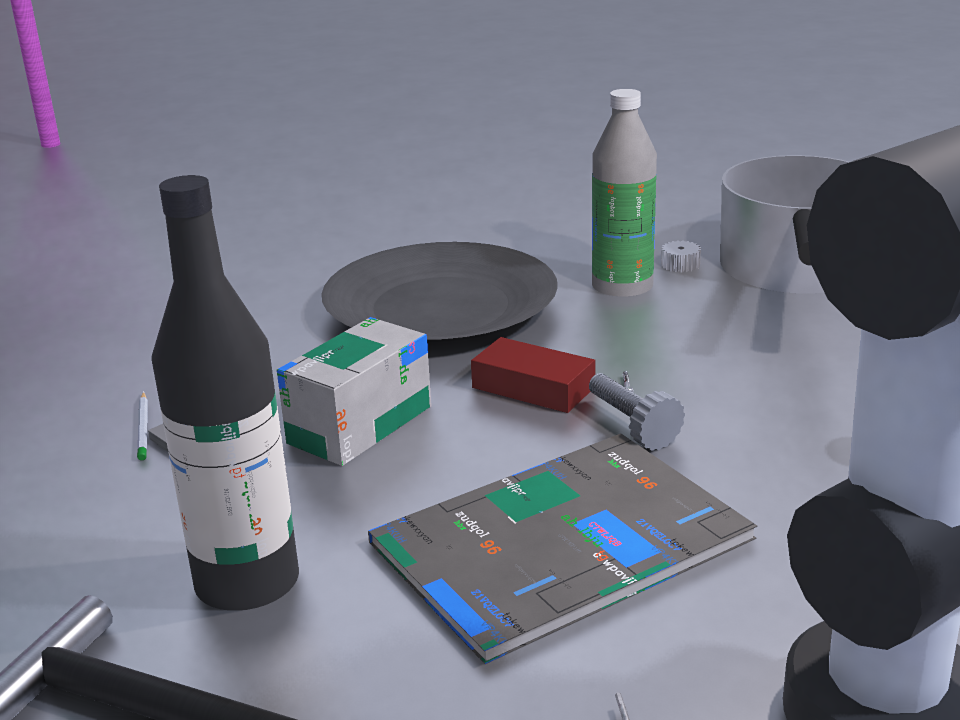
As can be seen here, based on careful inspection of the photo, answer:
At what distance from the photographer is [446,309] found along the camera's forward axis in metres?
1.274

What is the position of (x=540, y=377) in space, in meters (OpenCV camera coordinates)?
(0.053, 0.015, 1.082)

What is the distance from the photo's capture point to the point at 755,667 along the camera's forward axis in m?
0.787

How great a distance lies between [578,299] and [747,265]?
7.23 inches

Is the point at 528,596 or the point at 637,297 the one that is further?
the point at 637,297

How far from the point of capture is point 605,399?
105.9 cm

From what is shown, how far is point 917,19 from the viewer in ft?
7.726

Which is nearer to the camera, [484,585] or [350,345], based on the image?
[484,585]

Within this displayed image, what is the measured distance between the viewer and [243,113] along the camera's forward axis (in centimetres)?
196.7

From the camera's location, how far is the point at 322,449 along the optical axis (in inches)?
40.42

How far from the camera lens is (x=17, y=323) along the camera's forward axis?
4.249 ft

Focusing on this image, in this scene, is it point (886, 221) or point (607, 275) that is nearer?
point (886, 221)

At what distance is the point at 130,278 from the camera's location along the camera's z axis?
139.0cm

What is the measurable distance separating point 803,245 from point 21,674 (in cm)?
72.0

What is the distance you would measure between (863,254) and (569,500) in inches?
15.97

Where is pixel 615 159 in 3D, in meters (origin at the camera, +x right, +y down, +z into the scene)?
(0.136, -0.201, 1.229)

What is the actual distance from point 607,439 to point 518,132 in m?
0.897
